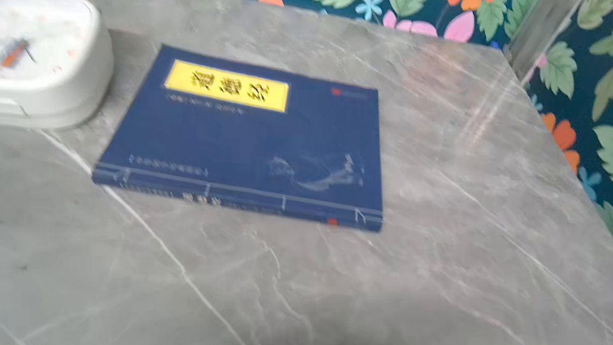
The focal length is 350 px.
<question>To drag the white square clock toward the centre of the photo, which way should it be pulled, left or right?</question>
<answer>right</answer>
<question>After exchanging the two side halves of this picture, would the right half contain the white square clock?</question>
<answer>yes</answer>
